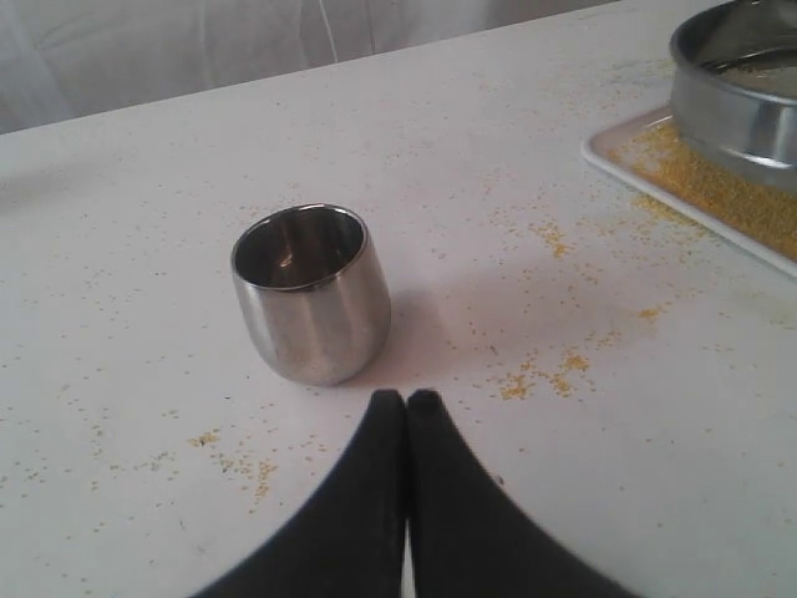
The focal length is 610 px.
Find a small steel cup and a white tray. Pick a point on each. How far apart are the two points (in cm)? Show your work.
Small steel cup: at (311, 287), depth ≈ 26.8 cm
White tray: at (613, 137), depth ≈ 47.3 cm
Offset in the image plane ≈ 23.1 cm
Depth offset = 47.3 − 26.8 = 20.5 cm
Distance = √(offset in the image plane² + depth offset²) = √(23.1² + 20.5²) = 30.9 cm
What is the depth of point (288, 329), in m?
0.28
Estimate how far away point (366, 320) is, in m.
0.29
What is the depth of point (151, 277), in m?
0.41
